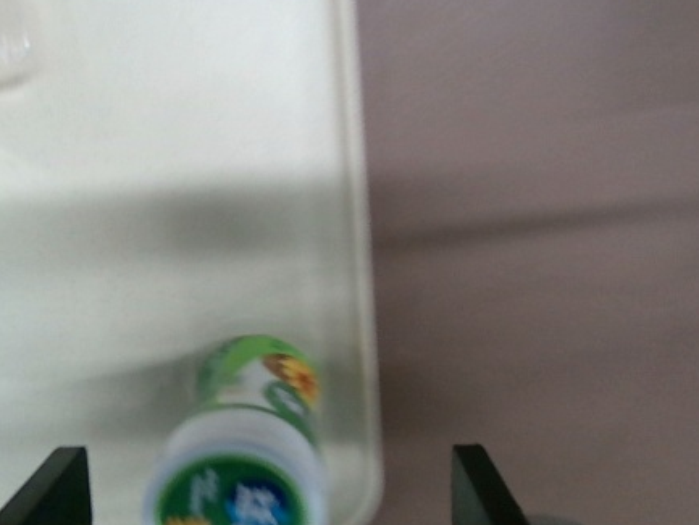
[request] Which one's further back, the cream tray at (197,92) or the green gum at (239,498)?
[reply] the cream tray
[request] Check whether the surface at (221,217) lies at a greater depth than the surface at (68,453).
[reply] yes
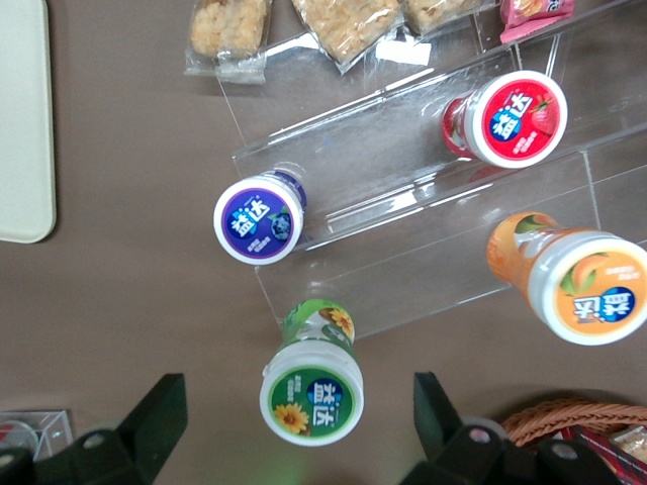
[request] Which one's further back, the green gum at (313,375) or the surface at (429,341)?
[reply] the surface at (429,341)
[request] Check whether the surface at (496,252) lies at a greater depth than the surface at (445,179).
[reply] no
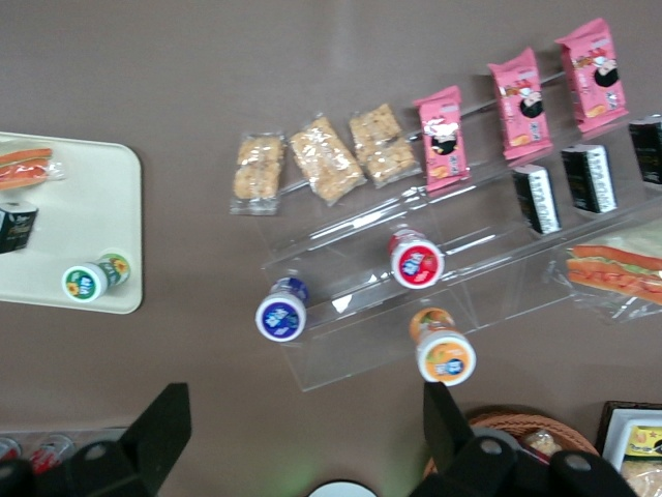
[request] Check whether the surface at (203,123) lies at a greater depth than the surface at (326,417).
[reply] no
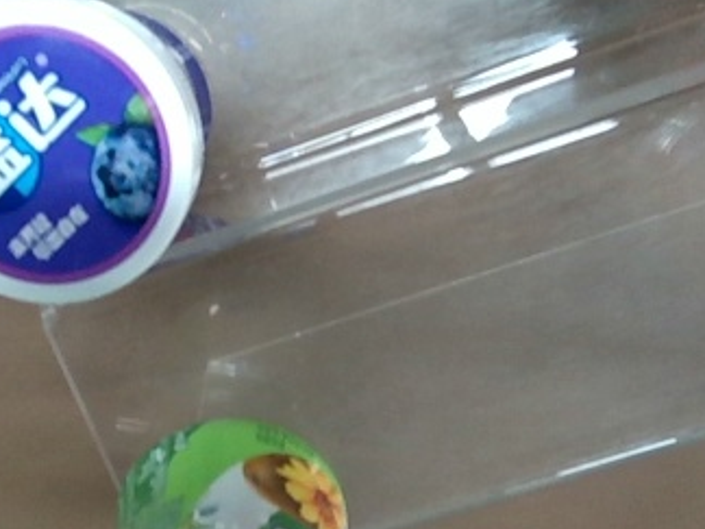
[request] Check whether the surface at (416,107) lies at a greater depth than the surface at (610,469).
[reply] no
